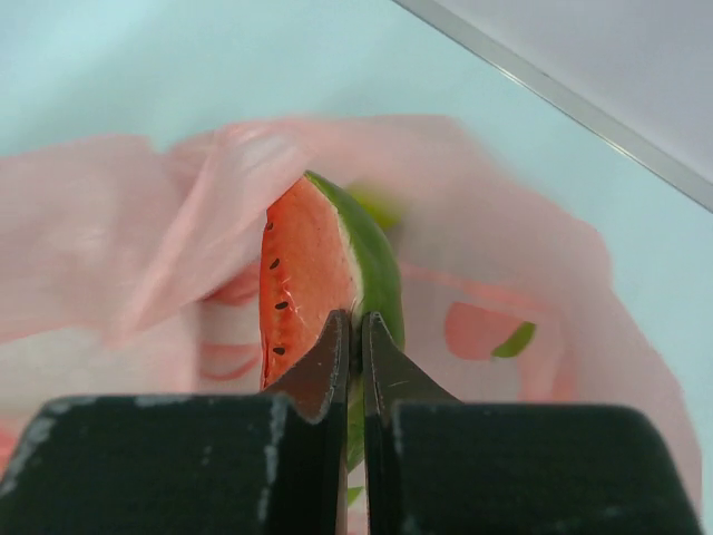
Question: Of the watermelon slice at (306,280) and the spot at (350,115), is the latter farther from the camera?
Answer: Yes.

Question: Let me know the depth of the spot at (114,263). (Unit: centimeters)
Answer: Its depth is about 31.4cm.

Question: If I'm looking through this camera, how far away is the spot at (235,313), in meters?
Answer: It's about 0.327m away.

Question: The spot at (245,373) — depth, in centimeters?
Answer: 31.7cm, roughly.

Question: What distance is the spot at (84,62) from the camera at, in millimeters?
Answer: I'd estimate 368mm.

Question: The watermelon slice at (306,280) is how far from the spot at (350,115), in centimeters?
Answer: Just about 24.9cm.

